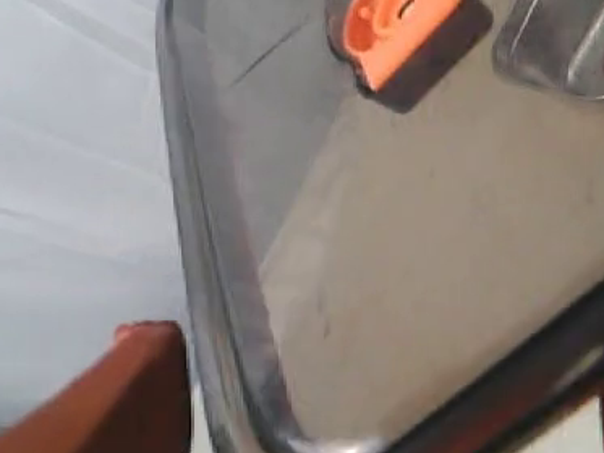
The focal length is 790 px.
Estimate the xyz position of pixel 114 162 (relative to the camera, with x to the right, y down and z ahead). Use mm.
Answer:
(-191, -67, 844)

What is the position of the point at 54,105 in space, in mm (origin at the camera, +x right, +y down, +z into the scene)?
(-239, -118, 801)

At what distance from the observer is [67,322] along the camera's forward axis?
2.906 feet

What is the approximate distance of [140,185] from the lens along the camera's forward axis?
86.3 centimetres

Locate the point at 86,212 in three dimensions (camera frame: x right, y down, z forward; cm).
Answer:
(-21.9, -1.6, 85.1)

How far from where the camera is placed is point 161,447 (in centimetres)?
11.1

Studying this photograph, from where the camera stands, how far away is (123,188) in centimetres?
85.7

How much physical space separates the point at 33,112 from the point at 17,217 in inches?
4.20

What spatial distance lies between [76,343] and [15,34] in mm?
331

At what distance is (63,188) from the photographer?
83.3 cm

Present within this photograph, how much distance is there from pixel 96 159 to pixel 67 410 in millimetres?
767

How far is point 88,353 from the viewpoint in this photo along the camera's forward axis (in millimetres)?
907

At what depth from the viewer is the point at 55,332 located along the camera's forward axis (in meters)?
0.885

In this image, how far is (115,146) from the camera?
33.02 inches

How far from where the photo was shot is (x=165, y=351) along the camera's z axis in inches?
4.32
